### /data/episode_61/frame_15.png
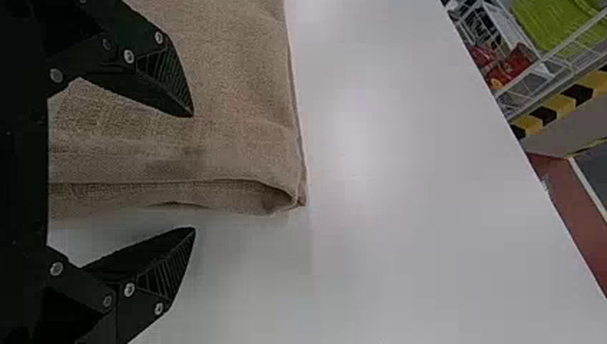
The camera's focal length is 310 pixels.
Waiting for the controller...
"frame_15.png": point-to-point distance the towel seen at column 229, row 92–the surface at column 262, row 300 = 156 mm.
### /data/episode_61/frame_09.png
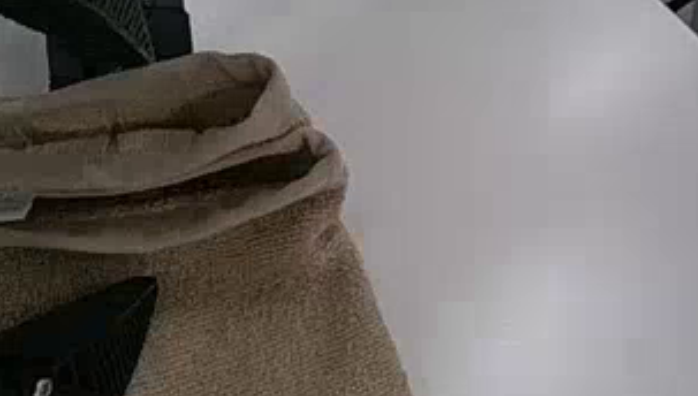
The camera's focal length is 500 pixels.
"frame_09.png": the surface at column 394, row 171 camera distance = 300 mm.
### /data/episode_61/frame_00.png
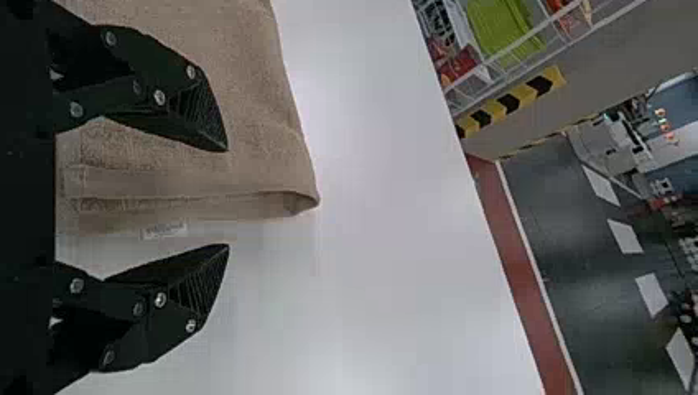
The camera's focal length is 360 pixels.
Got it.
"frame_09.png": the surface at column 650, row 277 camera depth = 377 mm.
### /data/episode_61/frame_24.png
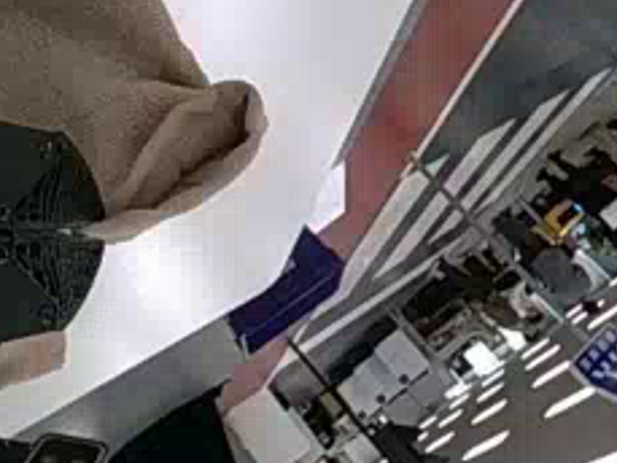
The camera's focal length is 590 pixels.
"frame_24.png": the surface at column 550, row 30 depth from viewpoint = 3776 mm.
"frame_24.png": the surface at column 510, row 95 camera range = 4268 mm.
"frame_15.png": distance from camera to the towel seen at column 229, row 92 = 247 mm.
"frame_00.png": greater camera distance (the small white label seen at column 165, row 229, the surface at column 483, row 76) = The surface at column 483, row 76.
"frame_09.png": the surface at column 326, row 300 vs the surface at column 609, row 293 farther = The surface at column 609, row 293.
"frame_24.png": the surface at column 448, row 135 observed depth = 4048 mm.
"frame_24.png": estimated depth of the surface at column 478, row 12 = 2975 mm.
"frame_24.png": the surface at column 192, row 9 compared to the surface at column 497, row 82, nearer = The surface at column 192, row 9.
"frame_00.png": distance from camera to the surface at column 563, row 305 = 3030 mm.
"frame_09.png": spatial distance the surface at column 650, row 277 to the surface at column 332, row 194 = 279 mm.
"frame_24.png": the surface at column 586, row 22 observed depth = 4109 mm.
